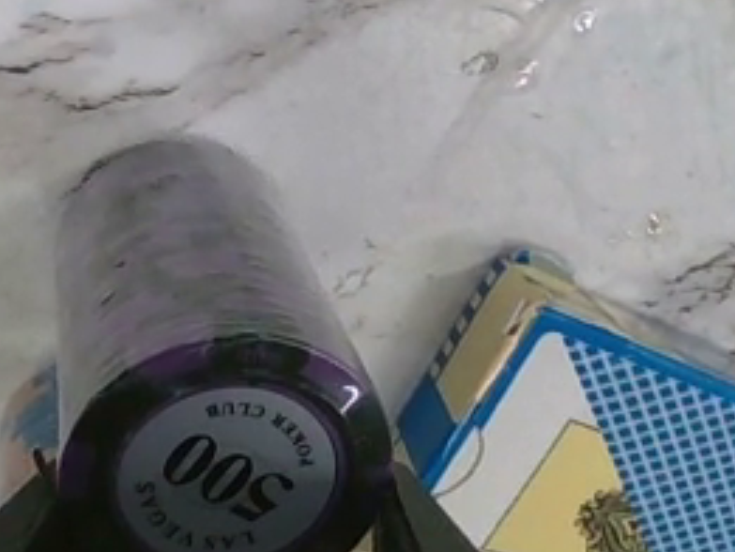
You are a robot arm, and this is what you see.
1. For this image, is the camera closer to the spot at (319, 336) or not, when compared with the spot at (485, 176)? Write 1 for yes and 0 for no.
1
2. For this image, is the camera closer to the spot at (530, 173) or not, when compared with the spot at (221, 314)? Write 1 for yes and 0 for no.
0
3. For this image, is the camera closer to the spot at (378, 480) or not, when compared with the spot at (390, 167)? Write 1 for yes and 0 for no.
1
4. How far does the camera sit from the spot at (116, 547)?
13.0 cm.
5. What distance is there between the spot at (319, 336) and the spot at (221, 314)?
1.2 cm.
6. Calculate the distance from the spot at (378, 480) to the spot at (485, 176).
7.8 cm.
